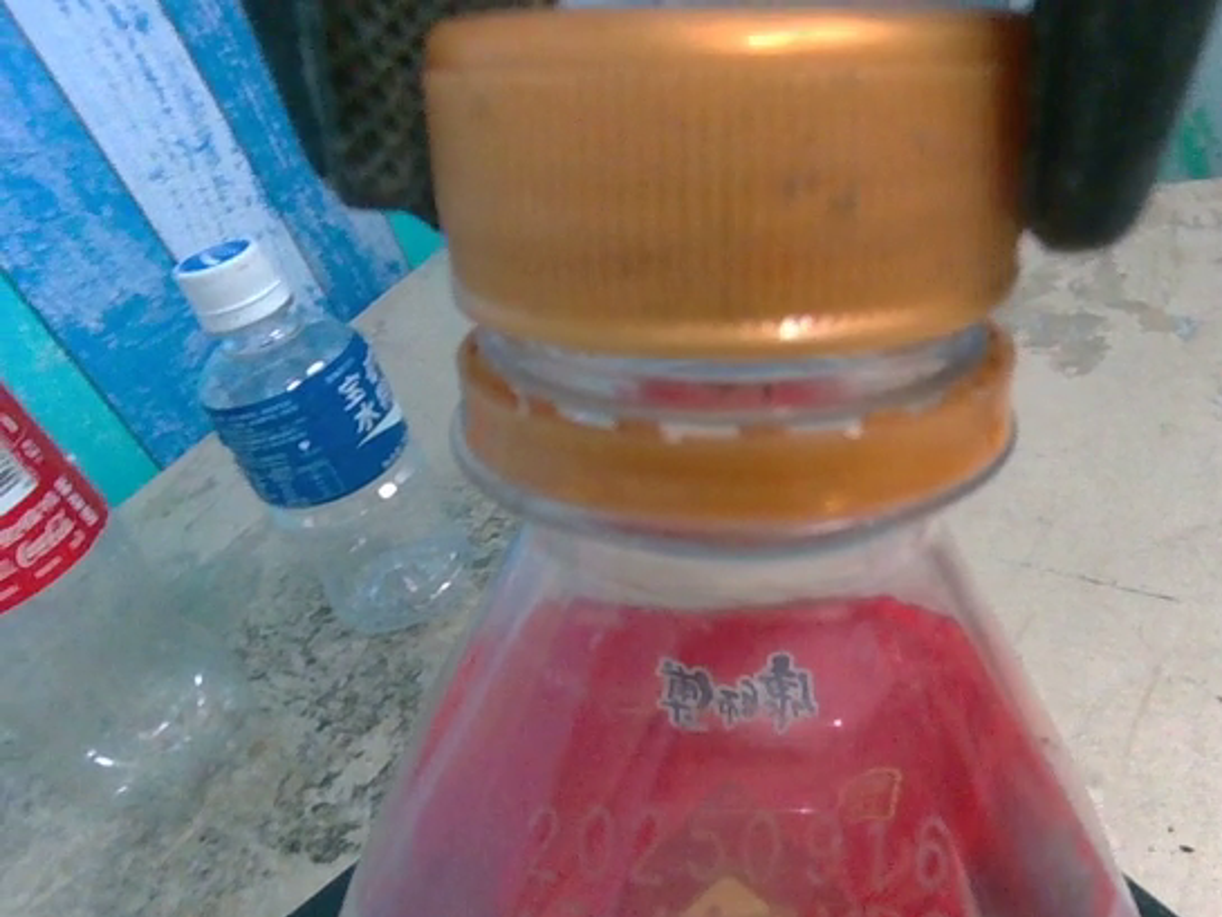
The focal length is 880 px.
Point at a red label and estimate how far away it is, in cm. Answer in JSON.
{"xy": [34, 528], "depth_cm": 25.4}
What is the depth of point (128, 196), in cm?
54.8
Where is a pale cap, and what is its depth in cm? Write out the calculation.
Pixel: (232, 279)
Edges: (190, 307), (272, 261)
Apparent span = sqrt((272 - 190)^2 + (307 - 261)^2) = 94 px
Actual span ≈ 3.1 cm
Distance = focal length * actual span / apparent span = 880 * 3.1 / 94 = 29.0 cm
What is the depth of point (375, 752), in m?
0.324
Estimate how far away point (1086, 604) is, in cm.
30.0
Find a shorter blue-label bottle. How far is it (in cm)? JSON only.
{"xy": [317, 438], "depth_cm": 31.5}
